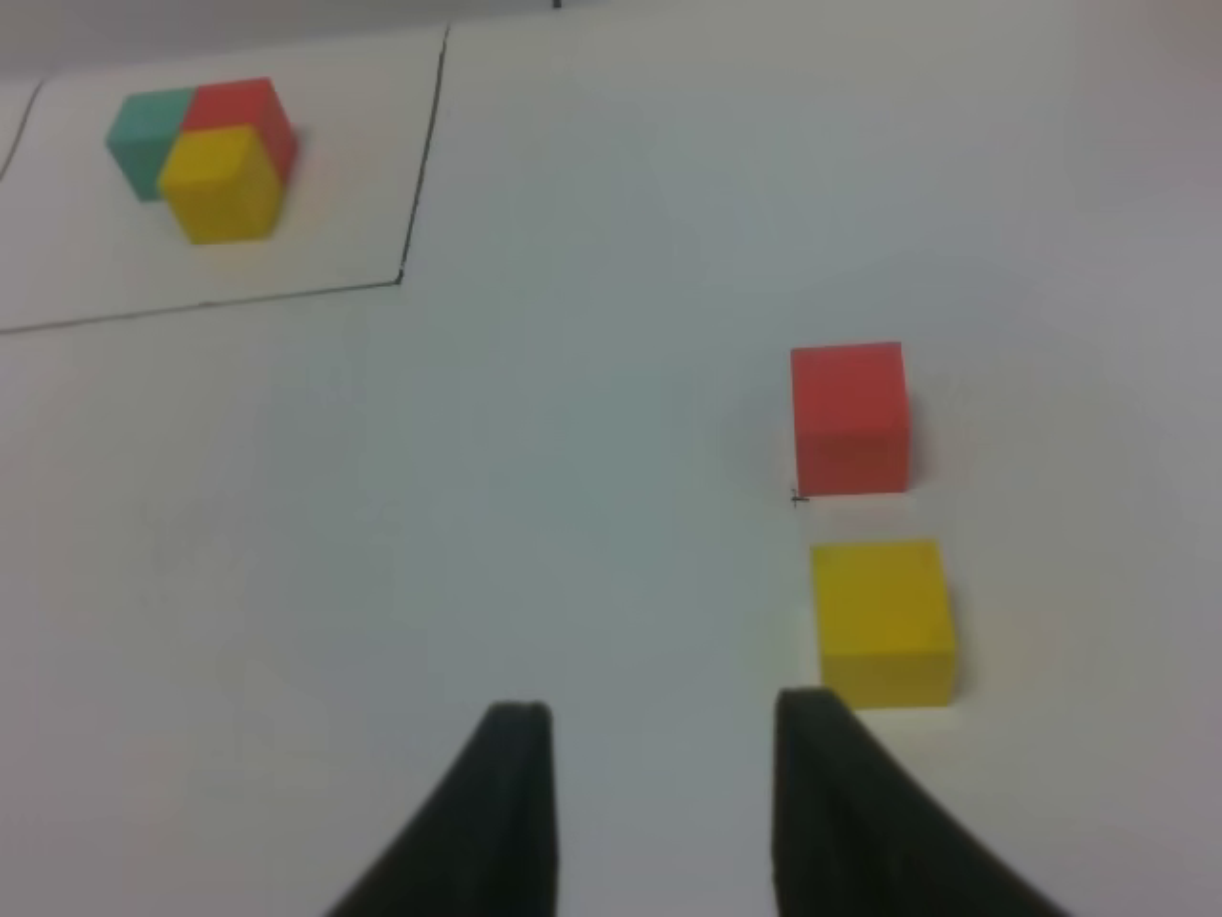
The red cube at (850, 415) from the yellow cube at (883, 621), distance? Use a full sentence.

The distance from the red cube at (850, 415) to the yellow cube at (883, 621) is 8 cm.

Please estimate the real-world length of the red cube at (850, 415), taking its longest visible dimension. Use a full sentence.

Measured end to end, the red cube at (850, 415) is approximately 6 cm.

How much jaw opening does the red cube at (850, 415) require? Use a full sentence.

The width of the red cube at (850, 415) is 4 cm.

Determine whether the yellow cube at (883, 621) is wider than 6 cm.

No

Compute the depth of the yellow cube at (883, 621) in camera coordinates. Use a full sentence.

The distance from the camera to the yellow cube at (883, 621) is 36 cm.

